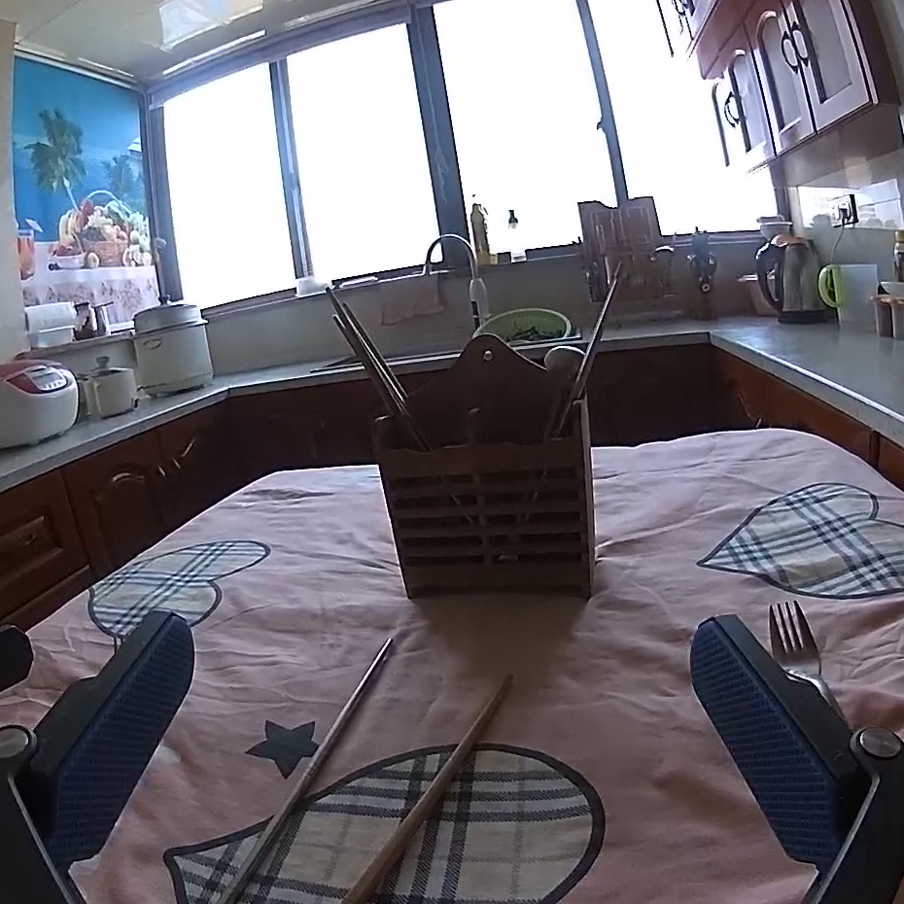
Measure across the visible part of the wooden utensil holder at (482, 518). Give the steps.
Actual size ≈ 13.6 cm
Edge pixels: (390, 515), (592, 498)
Size in pixels = sqrt((592 - 390)^2 + (515 - 498)^2) = 203 px
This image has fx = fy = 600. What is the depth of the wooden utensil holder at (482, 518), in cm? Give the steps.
Distance = focal length * actual size / size in pixels = 600 * 13.6 / 203 = 40.2 cm
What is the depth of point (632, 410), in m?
1.431
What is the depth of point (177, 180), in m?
2.233
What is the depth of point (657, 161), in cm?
185.0
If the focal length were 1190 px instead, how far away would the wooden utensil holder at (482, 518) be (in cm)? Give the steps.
Distance = focal length * actual size / size in pixels = 1190 * 13.6 / 203 = 79.7 cm
